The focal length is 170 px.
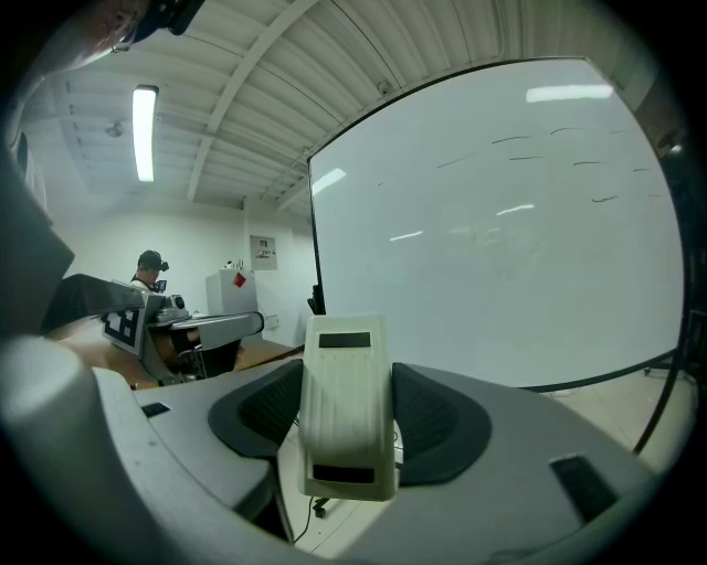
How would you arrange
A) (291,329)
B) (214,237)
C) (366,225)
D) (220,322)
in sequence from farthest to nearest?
(291,329) → (214,237) → (366,225) → (220,322)

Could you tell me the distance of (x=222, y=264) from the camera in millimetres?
1958

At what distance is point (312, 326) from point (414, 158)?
1.564ft

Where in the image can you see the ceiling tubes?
(145,132)

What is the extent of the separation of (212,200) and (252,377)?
2.982 m

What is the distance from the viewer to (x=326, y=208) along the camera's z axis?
22.13 inches

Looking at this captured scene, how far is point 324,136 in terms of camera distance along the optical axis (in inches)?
59.10

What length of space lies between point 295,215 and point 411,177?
299.8 centimetres

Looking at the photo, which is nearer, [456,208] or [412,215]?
[456,208]

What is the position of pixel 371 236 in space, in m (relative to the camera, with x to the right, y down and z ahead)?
(0.050, -0.125, 0.460)

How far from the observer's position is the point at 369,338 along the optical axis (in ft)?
0.319

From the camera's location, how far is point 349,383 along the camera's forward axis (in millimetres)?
85

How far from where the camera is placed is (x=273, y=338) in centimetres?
234.3

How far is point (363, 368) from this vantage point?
0.293ft

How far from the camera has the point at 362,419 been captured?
0.074 m

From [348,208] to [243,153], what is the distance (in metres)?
1.996

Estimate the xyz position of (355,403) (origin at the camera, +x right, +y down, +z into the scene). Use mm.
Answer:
(1, 67, 79)

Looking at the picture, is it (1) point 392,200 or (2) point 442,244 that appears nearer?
(2) point 442,244
